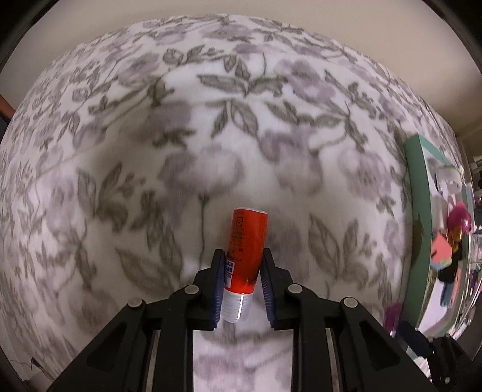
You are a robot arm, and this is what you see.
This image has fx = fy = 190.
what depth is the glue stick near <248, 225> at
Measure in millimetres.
Seen from the camera, the glue stick near <248, 225> lies at a depth of 111 millimetres.

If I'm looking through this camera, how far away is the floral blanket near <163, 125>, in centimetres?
The z-distance from the camera to the floral blanket near <163, 125> is 14.3 centimetres.

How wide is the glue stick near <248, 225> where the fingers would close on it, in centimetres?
The span of the glue stick near <248, 225> from edge to edge is 2.1 centimetres.

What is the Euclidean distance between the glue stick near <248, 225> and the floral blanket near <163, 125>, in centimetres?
distance from the glue stick near <248, 225> to the floral blanket near <163, 125> is roughly 11.5 centimetres

